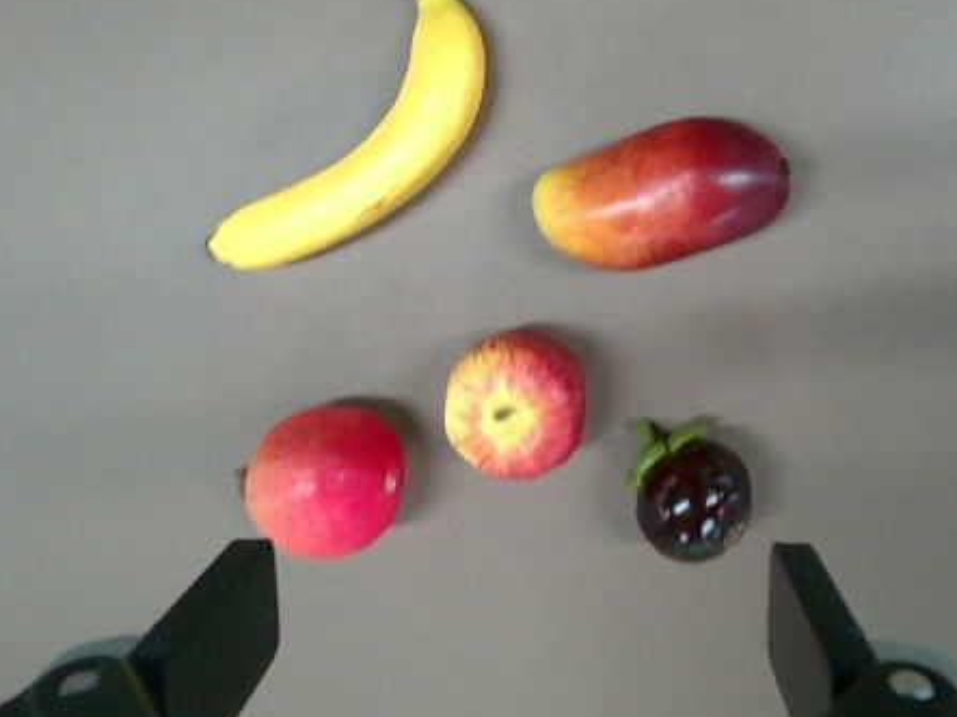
Would you mind estimating how wide the apple near x=517, y=400 is?
Answer:
65 millimetres
What is the true 3D distance from the banana near x=344, y=197 to the apple near x=517, y=400?
Answer:
133 millimetres
